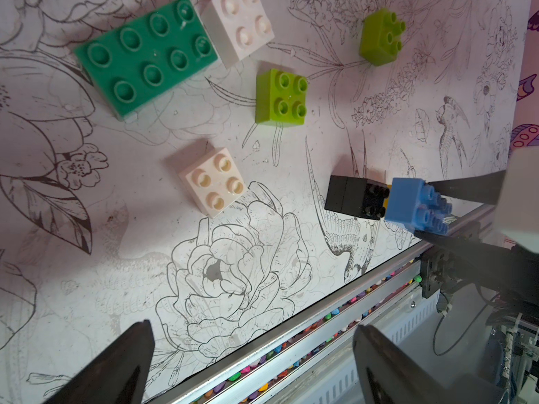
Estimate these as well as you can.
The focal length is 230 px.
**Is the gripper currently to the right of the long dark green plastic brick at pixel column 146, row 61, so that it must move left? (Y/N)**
Y.

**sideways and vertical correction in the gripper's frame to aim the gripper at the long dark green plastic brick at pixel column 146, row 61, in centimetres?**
5.5 cm to the left, 9.5 cm up.

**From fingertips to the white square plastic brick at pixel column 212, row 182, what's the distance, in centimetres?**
8.3 cm.

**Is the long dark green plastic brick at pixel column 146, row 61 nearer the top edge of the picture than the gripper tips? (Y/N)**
Y.

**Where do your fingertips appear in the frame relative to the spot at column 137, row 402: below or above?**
Above.

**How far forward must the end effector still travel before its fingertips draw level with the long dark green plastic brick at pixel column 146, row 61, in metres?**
0.073 m.

